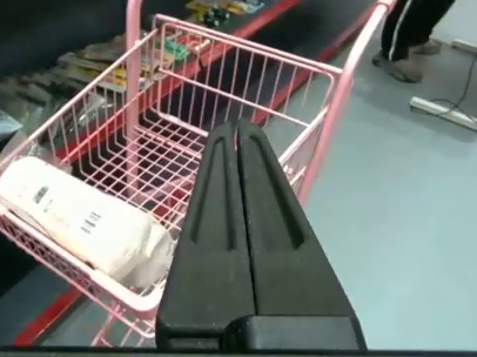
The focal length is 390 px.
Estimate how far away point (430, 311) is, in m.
0.97
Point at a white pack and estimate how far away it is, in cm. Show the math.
Location: (80, 219)
Edges: (67, 250), (101, 192)
Apparent size = √((101 − 67)² + (250 − 192)²) = 67 px
Actual size ≈ 7.4 cm
Depth = focal length × actual size ÷ apparent size = 390 × 7.4 ÷ 67 = 43.1 cm
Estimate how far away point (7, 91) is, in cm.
89.2
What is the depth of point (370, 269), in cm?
104.8
